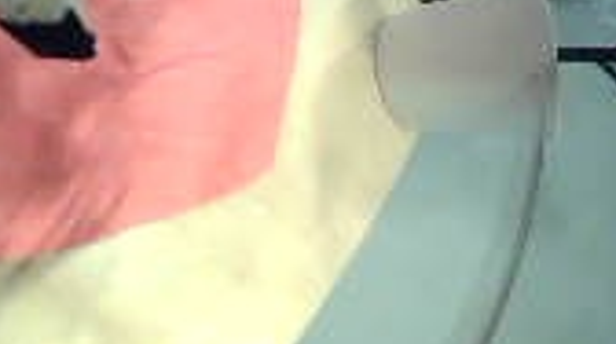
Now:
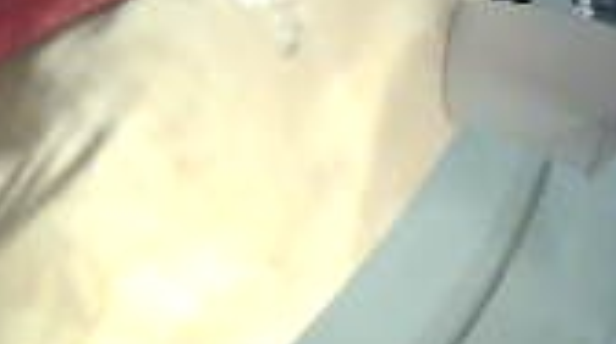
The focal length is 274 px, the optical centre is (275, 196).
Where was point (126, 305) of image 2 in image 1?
[114, 312]
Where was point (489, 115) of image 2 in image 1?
[430, 111]
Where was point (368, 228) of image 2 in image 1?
[338, 239]
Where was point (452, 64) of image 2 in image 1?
[385, 75]
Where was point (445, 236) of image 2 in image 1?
[452, 243]
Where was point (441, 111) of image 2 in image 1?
[391, 121]
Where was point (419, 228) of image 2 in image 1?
[425, 242]
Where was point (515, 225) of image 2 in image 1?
[519, 216]
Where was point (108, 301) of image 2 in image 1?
[99, 308]
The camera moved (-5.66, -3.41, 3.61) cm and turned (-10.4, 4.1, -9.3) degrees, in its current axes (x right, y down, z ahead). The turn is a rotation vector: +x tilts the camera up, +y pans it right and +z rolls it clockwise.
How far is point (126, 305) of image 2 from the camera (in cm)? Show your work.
Same point in image 1: (114, 312)
Lens distortion: too large to triangulate
Depth by eye ≈ 15.2 cm
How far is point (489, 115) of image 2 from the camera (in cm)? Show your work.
Same point in image 1: (430, 111)
Lens distortion: too large to triangulate
Depth by eye ≈ 25.4 cm
